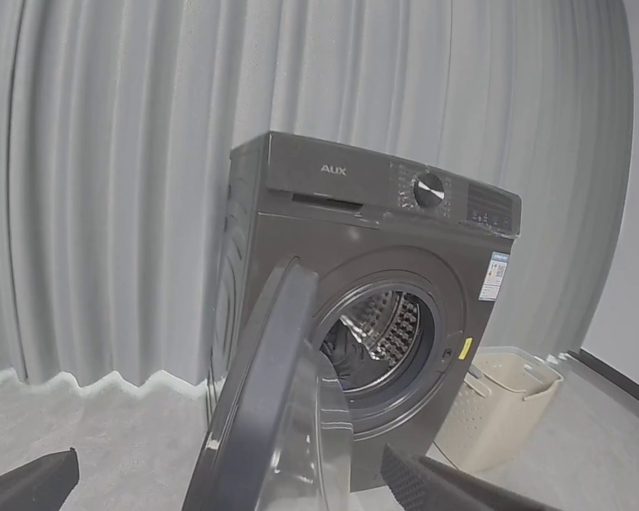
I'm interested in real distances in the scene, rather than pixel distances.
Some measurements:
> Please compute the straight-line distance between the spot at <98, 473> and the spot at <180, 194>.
Roughly 84.3 cm
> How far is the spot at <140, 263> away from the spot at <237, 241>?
Roughly 48.2 cm
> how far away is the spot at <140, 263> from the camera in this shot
Roughly 89.9 cm
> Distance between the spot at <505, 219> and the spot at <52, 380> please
Roughly 145.4 cm
